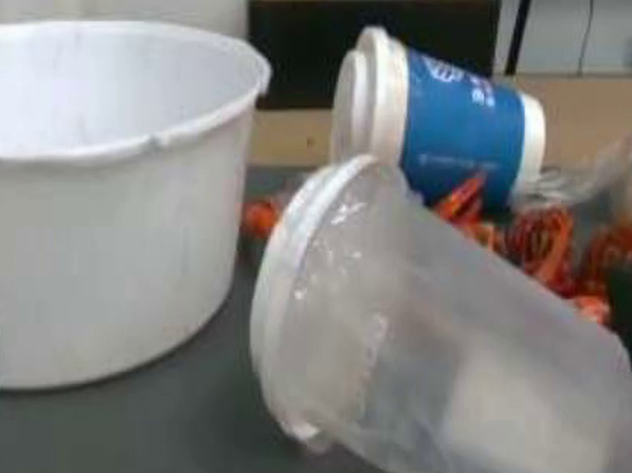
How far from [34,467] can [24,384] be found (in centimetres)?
4.2

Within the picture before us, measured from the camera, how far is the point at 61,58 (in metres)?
0.46

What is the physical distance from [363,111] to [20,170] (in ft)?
0.75

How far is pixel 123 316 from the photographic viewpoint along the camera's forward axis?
12.55 inches

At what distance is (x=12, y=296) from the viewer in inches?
11.58

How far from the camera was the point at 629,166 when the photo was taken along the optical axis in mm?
479

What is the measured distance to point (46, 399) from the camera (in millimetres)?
315

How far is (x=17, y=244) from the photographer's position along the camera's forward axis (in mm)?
284

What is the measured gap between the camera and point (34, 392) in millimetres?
320

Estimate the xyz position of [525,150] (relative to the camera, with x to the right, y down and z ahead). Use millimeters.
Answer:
(127, -39, 475)

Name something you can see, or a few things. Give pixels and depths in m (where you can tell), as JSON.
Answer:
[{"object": "large white bowl", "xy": [38, 180], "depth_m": 0.274}, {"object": "white blue-labelled paper cup", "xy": [448, 120], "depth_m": 0.459}, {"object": "clear plastic cup", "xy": [461, 405]}]

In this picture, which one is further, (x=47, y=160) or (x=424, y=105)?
(x=424, y=105)

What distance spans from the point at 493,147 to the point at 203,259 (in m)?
0.21

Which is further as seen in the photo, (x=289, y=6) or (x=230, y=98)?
(x=289, y=6)

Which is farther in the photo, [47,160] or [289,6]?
[289,6]

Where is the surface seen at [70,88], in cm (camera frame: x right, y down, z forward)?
(-15.7, -7.1, 46.7)

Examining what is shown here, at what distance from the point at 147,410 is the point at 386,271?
4.86 inches

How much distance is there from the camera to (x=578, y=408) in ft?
0.75
